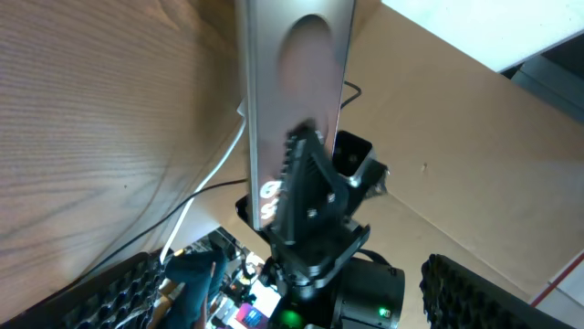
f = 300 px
Give me the range from the camera to the surface at (118, 58). Give it in m.
Answer: 0.22
Estimate how far the surface at (406, 13) lies from the surface at (427, 227) in the physical scene. Give it in m.
Answer: 0.58
Which of these two is further from the camera: the surface at (137, 303), the surface at (418, 74)?
Answer: surface at (418, 74)
What depth would a depth sensor at the camera report for the surface at (427, 227) in m?
Answer: 0.81
From where this photo was taken, how far away is the surface at (404, 139) in m?
Answer: 0.82
How much distance separates the camera from the surface at (443, 246) in m?
Answer: 0.80
Guess how far the surface at (406, 13) is from the lens. Give it in m.
Answer: 0.79
